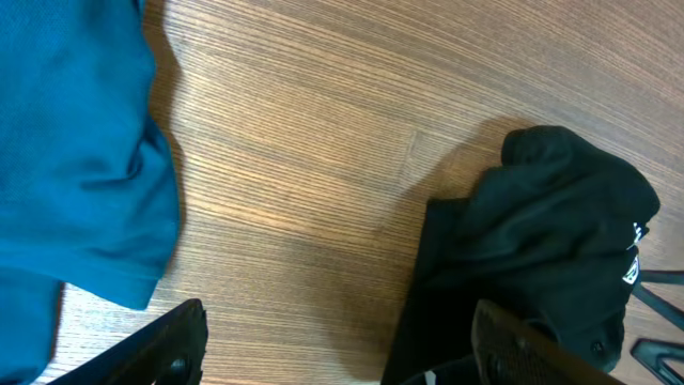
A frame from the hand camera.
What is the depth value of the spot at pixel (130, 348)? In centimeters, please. 6.6 cm
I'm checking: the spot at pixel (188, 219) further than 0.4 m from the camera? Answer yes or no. no
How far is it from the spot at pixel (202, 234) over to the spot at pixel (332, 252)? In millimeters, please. 92 mm
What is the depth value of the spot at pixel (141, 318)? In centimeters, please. 23.2 cm
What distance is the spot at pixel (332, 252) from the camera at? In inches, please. 10.2 in
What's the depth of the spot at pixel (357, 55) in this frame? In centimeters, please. 23.3 cm
